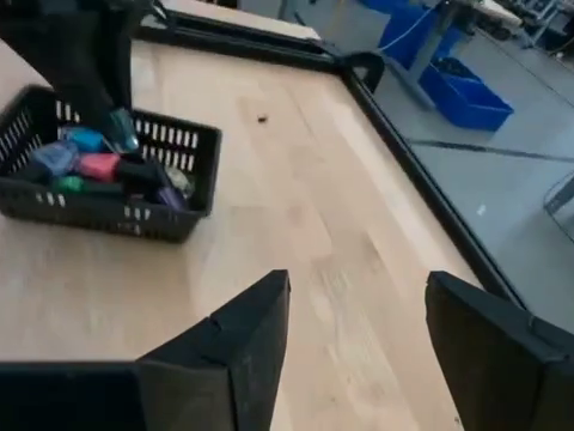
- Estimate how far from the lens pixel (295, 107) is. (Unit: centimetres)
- About 53.7 centimetres.
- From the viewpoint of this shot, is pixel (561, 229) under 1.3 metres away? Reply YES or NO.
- NO.
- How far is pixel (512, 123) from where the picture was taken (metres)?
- Estimated at 3.289 metres.
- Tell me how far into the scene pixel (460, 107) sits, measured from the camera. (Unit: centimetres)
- Around 281.3 centimetres.
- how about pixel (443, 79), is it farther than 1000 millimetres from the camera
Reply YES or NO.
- YES.
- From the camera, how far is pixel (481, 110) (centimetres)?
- Somewhere near 283.9 centimetres.
